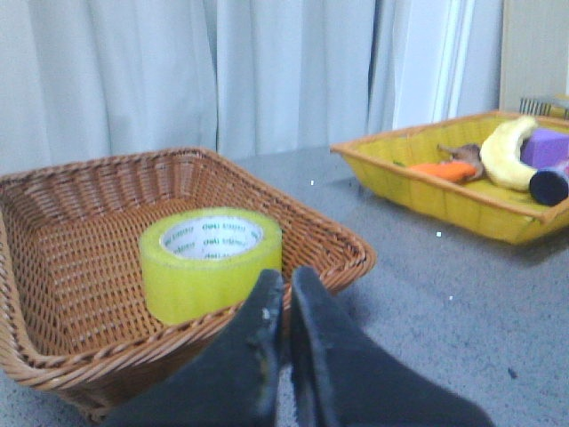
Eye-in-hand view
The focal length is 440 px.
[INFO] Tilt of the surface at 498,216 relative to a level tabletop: 59°
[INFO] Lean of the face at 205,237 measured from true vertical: 8°
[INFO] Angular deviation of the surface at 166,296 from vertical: 0°
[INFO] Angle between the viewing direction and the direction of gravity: 66°
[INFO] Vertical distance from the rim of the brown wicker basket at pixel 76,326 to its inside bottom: 5.9 centimetres
